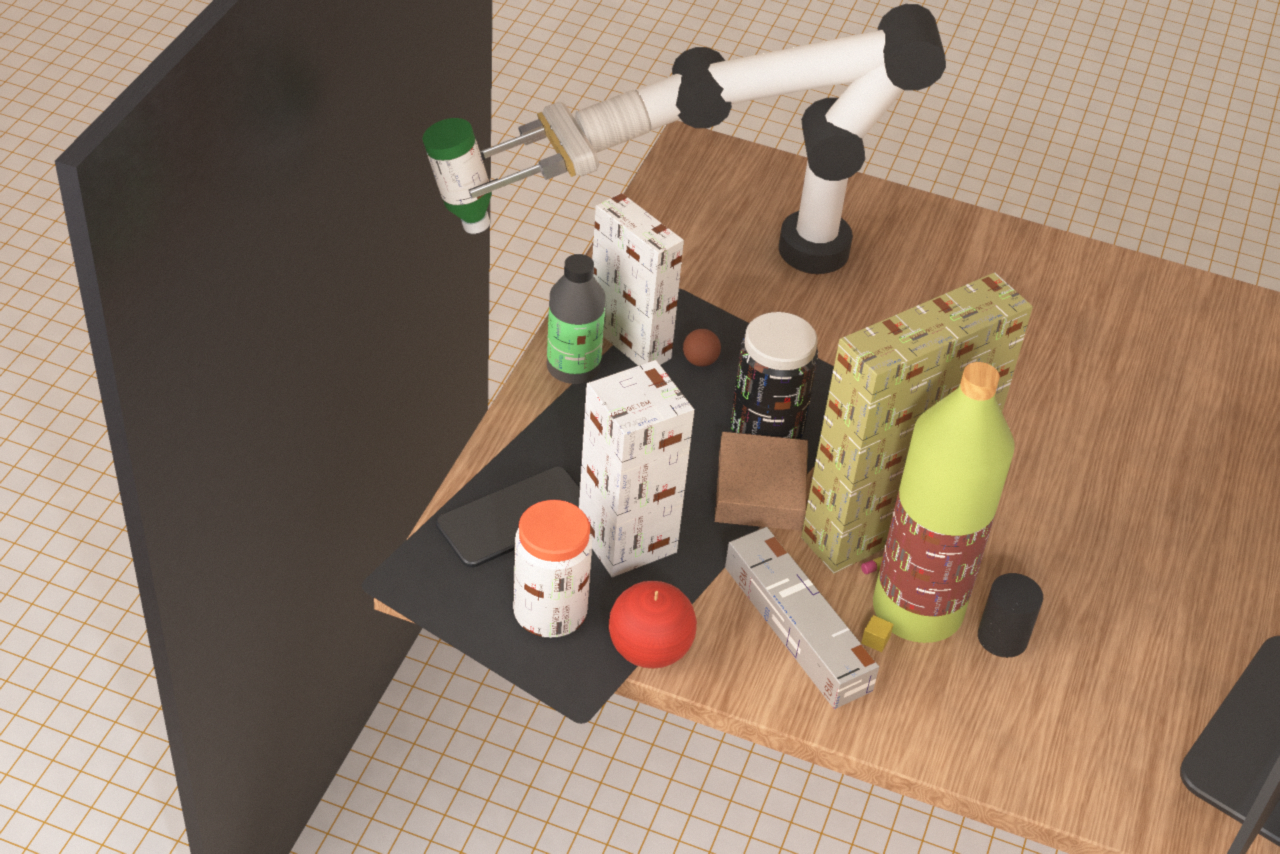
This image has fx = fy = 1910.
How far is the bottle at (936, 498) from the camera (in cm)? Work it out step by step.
Real size ~ 8.6 cm
Edge pixels: (899, 489), (995, 513)
Apparent size = sqrt((995 - 899)**2 + (513 - 489)**2) = 99 px
Depth = focal length * real size / apparent size = 1910 * 8.6 / 99 = 165.9 cm
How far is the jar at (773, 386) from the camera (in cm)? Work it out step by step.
Real size ~ 12.4 cm
Edge pixels: (767, 435), (784, 313)
Apparent size = sqrt((784 - 767)**2 + (435 - 313)**2) = 123 px
Depth = focal length * real size / apparent size = 1910 * 12.4 / 123 = 192.6 cm
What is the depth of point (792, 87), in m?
2.038
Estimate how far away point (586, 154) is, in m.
2.042
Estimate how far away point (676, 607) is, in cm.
171.8
